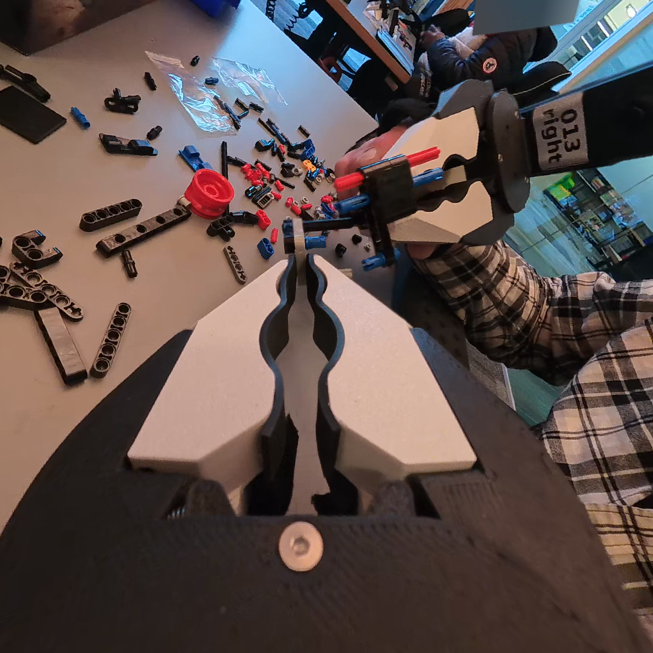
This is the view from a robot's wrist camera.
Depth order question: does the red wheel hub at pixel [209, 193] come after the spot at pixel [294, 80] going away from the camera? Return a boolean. False
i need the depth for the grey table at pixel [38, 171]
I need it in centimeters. 18.5 cm
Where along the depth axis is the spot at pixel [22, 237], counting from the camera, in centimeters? 15.8 cm
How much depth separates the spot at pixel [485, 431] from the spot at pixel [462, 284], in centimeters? 29.9 cm
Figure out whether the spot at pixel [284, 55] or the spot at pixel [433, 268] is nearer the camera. The spot at pixel [433, 268]
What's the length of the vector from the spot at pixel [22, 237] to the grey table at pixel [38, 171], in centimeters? 5.5 cm
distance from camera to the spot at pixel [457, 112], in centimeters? 18.3 cm
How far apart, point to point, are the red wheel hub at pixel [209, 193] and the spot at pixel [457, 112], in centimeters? 16.7 cm
